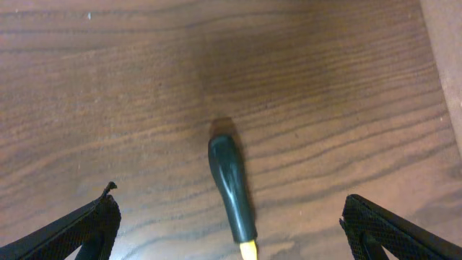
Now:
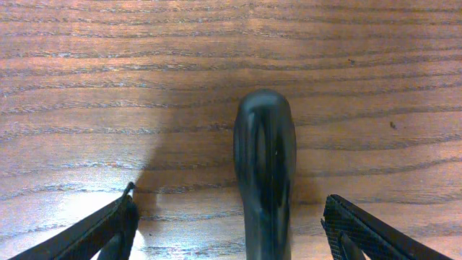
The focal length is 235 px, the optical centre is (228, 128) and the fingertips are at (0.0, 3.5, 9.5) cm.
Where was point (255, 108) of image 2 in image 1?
[216, 144]
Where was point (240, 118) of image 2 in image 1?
[210, 151]
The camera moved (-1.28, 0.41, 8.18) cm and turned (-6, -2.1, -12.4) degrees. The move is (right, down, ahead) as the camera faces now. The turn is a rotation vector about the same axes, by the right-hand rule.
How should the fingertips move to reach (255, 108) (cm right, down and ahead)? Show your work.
Same point in image 1: (216, 144)
Lens distortion: small
Corrected for the turn = (216, 144) rotated by (6, 2.1, 12.4) degrees = (224, 118)
Disparity in x = 224 − 255 = -31 px
Pixels from centre = 224 − 228 = -4 px
Depth = (focal length × move right − pixels from centre × move ahead) ÷ disparity = (235 × (-1.28) − (-4) × 8.18) ÷ (-31) = (-300.8 − (-32.72)) ÷ (-31) = -268.08 ÷ (-31) = 8.6 cm
Right of the camera = (x − centre x) × depth ÷ focal length = (255 − 228) × 8.6 ÷ 235 = 1.0 cm
Down from the camera = (y − centre y) × depth ÷ focal length = (108 − 128) × 8.6 ÷ 235 = -0.7 cm
Offset = (right, down, depth) − fingertips = (1.0, -0.7, 8.6) − (0.0, 3.5, 9.5) = (1.0, -4.2, -0.9) cm
Between the fingers? no
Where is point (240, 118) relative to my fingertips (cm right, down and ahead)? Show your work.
Same point in image 1: (210, 151)
Lens distortion: small, but the point shifts too little to triangulate reliably
Depth ≈ 8.4 cm
Right of the camera = (x − centre x) × depth ÷ focal length = (240 − 228) × 8.4 ÷ 235 = 0.4 cm
Down from the camera = (y − centre y) × depth ÷ focal length = (118 − 128) × 8.4 ÷ 235 = -0.4 cm
Offset = (right, down, depth) − fingertips = (0.4, -0.4, 8.4) − (0.0, 3.5, 9.5) = (0.4, -3.9, -1.1) cm
Between the fingers? no
